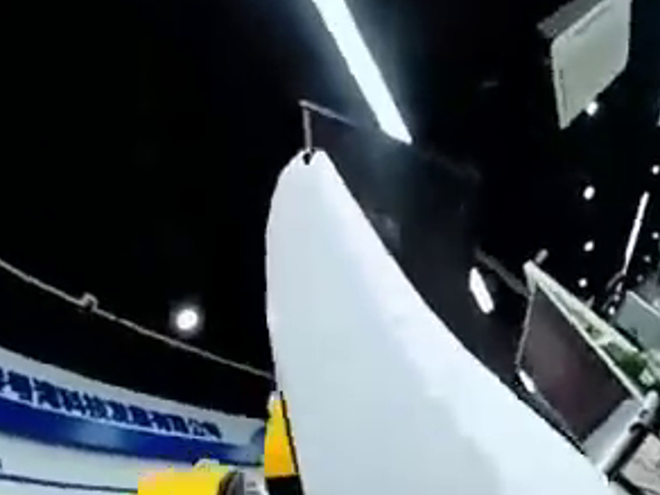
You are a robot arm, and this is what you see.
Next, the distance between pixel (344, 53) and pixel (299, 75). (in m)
Roughly 0.42m.

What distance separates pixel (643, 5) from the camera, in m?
About 3.03m from the camera.

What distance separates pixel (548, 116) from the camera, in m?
3.26m or so.

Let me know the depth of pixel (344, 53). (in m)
1.94m from the camera.

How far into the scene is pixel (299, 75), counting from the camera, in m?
It's about 2.29m away.

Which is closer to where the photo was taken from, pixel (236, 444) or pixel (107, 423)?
Pixel (107, 423) is closer.

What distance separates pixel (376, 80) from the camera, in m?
Depth: 2.12m.

